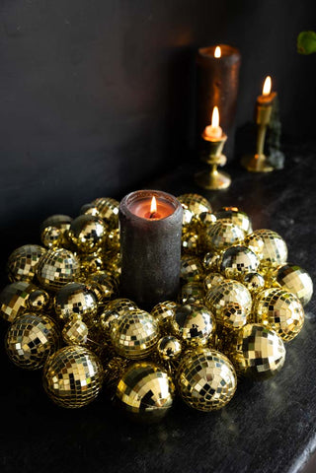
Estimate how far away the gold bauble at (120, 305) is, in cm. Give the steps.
Edge pixels: (106, 304), (137, 307)
Actual span ≈ 4.2 cm
Apparent span = √((137 - 106)² + (307 - 304)²) = 31 px
Focal length ≈ 540 px
Depth = focal length × actual span / apparent span = 540 × 4.2 / 31 = 73.2 cm
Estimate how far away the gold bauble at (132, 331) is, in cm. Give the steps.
Edge pixels: (135, 309), (135, 359)
Actual span ≈ 6.3 cm
Apparent span = 359 - 309 = 50 px
Depth = focal length × actual span / apparent span = 540 × 6.3 / 50 = 68.0 cm
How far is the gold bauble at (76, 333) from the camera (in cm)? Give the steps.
Edge pixels: (75, 318), (75, 344)
Actual span ≈ 3.5 cm
Apparent span = 344 - 318 = 26 px
Depth = focal length × actual span / apparent span = 540 × 3.5 / 26 = 72.7 cm
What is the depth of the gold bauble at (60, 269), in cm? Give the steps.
Edge pixels: (35, 270), (80, 269)
Actual span ≈ 6.4 cm
Apparent span = √((80 - 35)² + (270 - 269)²) = 45 px
Depth = focal length × actual span / apparent span = 540 × 6.4 / 45 = 76.8 cm
